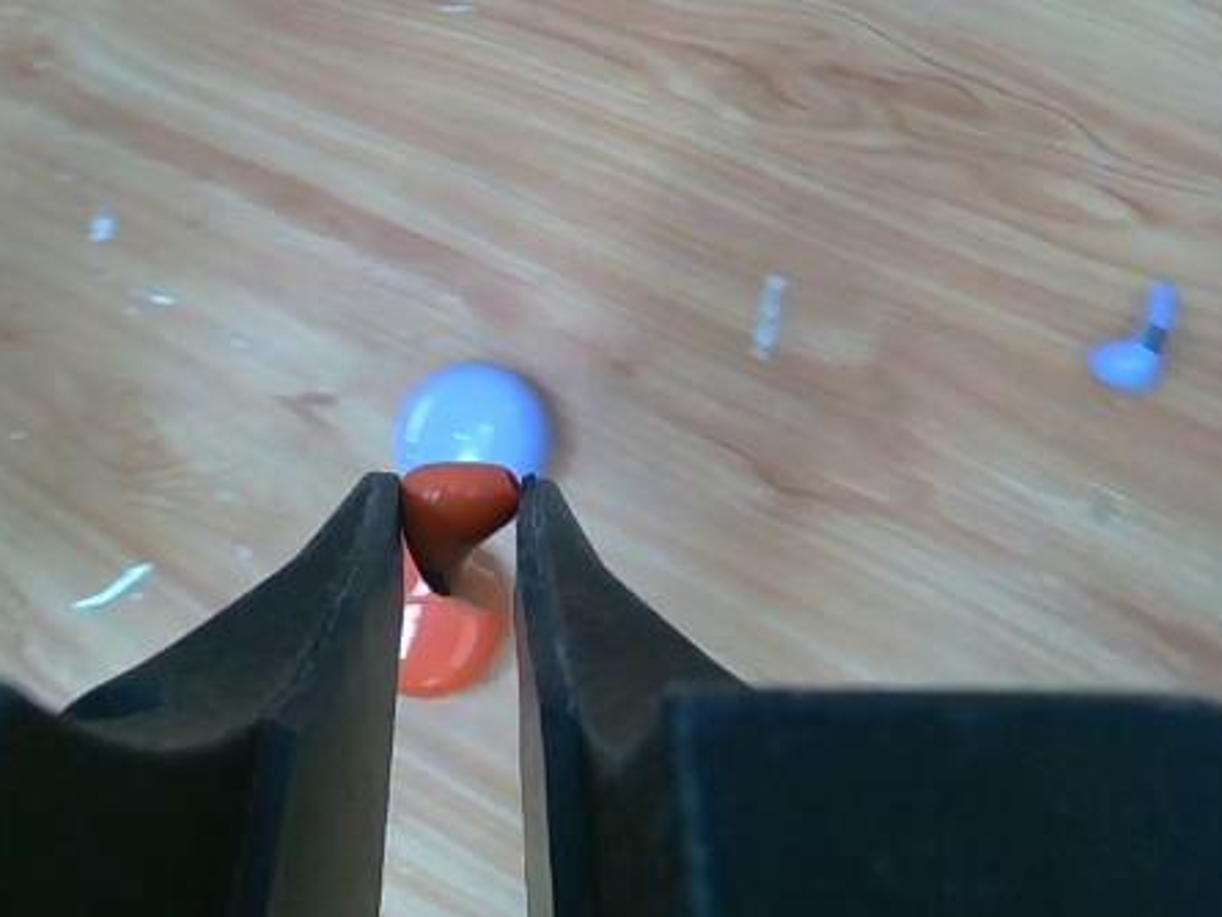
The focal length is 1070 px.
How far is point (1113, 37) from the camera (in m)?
0.315
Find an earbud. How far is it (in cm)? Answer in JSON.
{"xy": [1124, 361], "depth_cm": 29.2}
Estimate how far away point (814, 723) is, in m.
0.034
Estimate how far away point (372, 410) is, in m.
0.367
